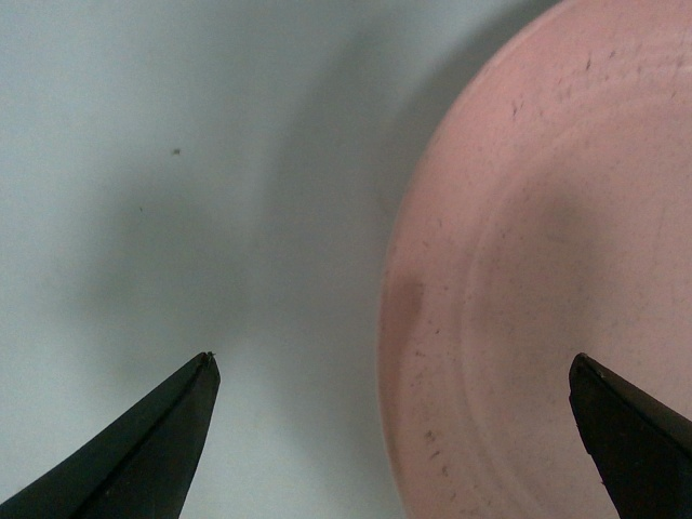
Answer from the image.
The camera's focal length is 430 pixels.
<question>Looking down from my wrist, is the pink plate located at (542, 245) off to my left? Write 1 for yes and 0 for no.</question>
<answer>0</answer>
